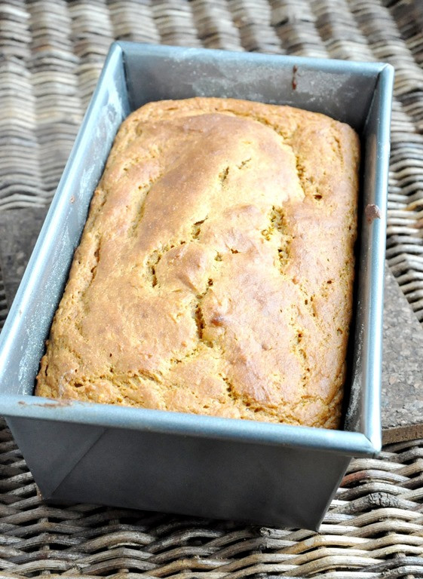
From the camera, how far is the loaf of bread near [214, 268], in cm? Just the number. 46.4
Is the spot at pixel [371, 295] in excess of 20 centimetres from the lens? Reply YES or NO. YES
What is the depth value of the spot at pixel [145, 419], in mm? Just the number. 395
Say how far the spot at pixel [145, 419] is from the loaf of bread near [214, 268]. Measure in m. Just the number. 0.093
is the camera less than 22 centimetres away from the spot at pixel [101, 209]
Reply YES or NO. NO
